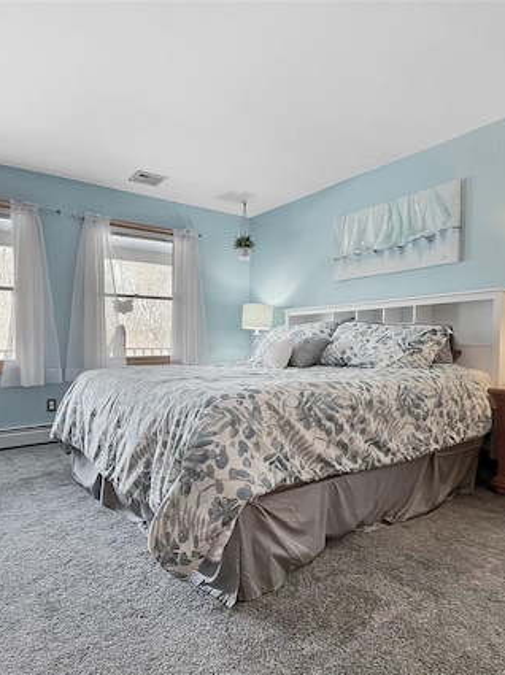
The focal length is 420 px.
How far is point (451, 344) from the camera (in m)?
2.912
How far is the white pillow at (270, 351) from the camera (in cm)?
313.5
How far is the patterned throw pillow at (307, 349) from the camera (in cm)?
313.5
